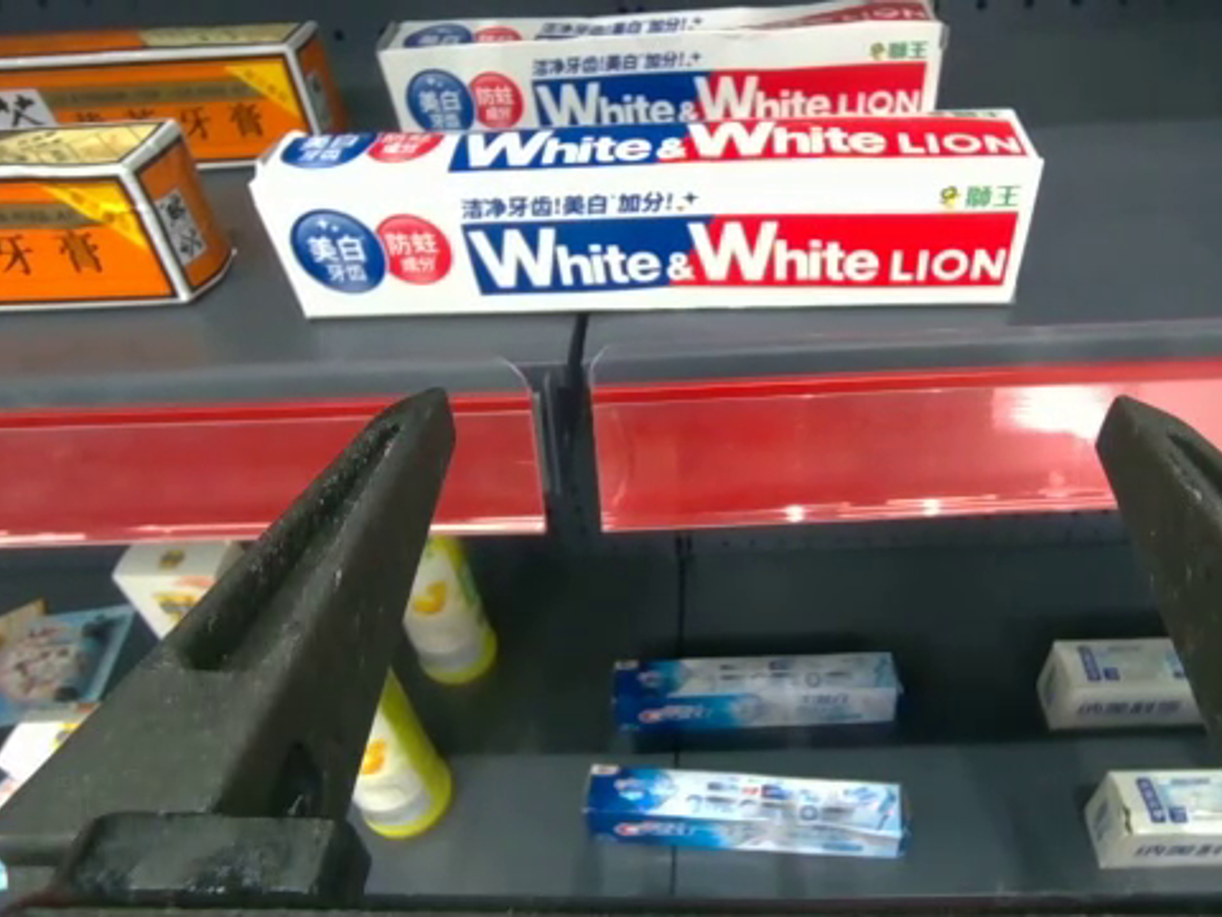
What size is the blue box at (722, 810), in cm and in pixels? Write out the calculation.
Actual span ≈ 20.5 cm
Edges: (586, 802), (906, 823)
Span in pixels = sqrt((906 - 586)^2 + (823 - 802)^2) = 321 px
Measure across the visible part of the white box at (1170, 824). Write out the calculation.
Actual span ≈ 5.8 cm
Edges: (1169, 770), (1171, 864)
Span in pixels = sqrt((1171 - 1169)^2 + (864 - 770)^2) = 94 px
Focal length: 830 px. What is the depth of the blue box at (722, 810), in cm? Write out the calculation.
Distance = focal length * actual span / span in pixels = 830 * 20.5 / 321 = 53.0 cm
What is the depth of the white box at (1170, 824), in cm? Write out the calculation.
Distance = focal length * actual span / span in pixels = 830 * 5.8 / 94 = 51.2 cm
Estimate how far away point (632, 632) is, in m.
0.657
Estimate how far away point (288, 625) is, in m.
0.086
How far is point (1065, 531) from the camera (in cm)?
70.7
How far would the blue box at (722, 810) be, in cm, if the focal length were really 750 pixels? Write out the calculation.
Distance = focal length * actual span / span in pixels = 750 * 20.5 / 321 = 47.9 cm
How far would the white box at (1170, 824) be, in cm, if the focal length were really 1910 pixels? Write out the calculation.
Distance = focal length * actual span / span in pixels = 1910 * 5.8 / 94 = 117.9 cm
